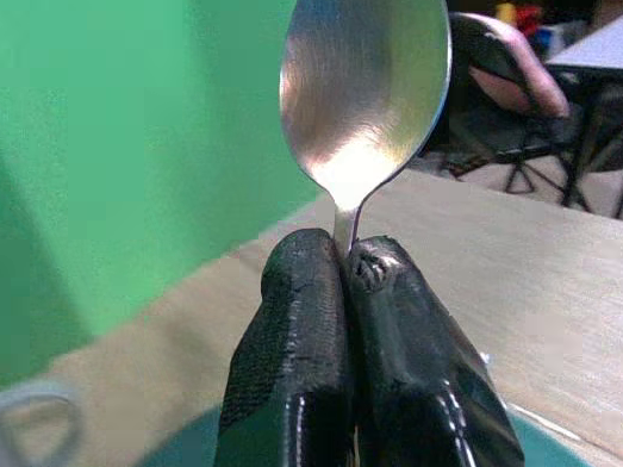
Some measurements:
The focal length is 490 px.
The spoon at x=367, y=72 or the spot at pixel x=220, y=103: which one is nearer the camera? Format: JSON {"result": "spoon at x=367, y=72"}
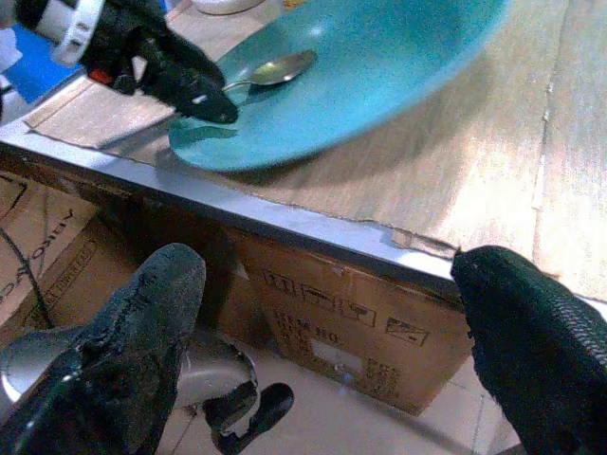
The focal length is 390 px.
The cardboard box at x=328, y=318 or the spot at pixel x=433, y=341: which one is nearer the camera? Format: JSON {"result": "spot at pixel x=433, y=341"}
